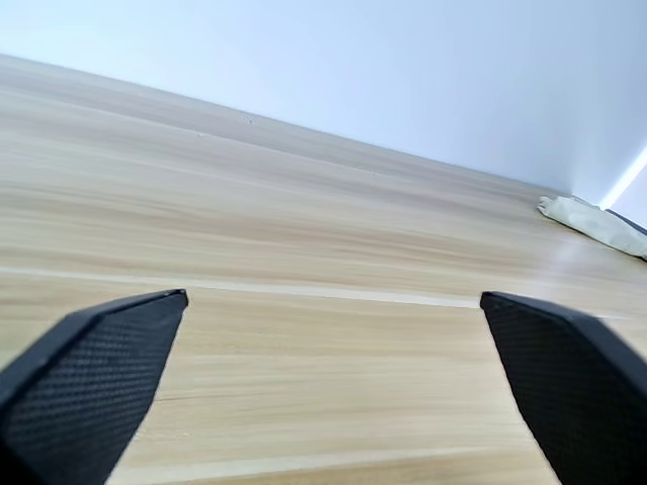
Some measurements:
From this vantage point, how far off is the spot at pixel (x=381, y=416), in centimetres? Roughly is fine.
17
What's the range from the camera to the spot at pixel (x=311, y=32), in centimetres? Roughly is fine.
49
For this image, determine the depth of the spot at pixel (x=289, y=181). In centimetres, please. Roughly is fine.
37
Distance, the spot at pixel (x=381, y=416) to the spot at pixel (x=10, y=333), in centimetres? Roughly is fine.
19
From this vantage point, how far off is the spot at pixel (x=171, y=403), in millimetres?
141
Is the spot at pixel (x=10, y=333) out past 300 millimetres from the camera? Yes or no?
No
